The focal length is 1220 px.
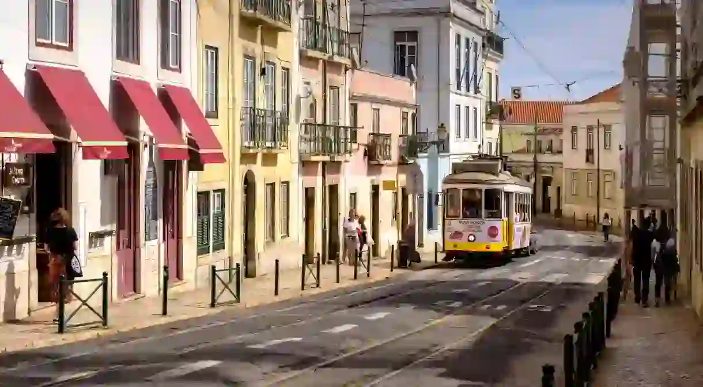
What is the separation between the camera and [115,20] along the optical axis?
23422mm

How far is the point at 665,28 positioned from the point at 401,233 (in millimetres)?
18570

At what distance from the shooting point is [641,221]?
110 feet

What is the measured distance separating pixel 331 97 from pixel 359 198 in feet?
16.2

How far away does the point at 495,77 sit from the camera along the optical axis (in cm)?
7012

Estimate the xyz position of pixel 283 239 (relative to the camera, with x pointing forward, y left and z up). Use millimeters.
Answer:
(36281, 2018, -1374)

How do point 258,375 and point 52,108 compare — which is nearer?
point 258,375

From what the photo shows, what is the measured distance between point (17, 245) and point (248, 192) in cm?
1369

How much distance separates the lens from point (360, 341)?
18609mm

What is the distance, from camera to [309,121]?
127 ft

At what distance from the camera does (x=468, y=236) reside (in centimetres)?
4081

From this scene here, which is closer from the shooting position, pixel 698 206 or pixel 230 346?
pixel 230 346

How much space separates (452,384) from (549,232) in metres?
63.4

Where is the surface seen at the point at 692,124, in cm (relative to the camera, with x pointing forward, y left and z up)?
(2533, -709, 143)

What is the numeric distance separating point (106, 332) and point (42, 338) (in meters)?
1.46

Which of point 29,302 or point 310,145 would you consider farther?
point 310,145

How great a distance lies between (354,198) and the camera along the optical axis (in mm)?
43969

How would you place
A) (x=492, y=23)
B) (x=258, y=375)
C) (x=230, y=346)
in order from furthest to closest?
(x=492, y=23) → (x=230, y=346) → (x=258, y=375)

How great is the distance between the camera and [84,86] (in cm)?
2167

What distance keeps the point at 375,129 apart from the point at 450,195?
622 centimetres

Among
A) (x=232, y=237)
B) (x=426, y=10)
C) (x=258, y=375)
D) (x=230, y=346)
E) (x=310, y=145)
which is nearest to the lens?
(x=258, y=375)

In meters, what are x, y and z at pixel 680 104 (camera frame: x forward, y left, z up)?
(32.69, -8.83, 2.40)

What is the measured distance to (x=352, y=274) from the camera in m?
36.2
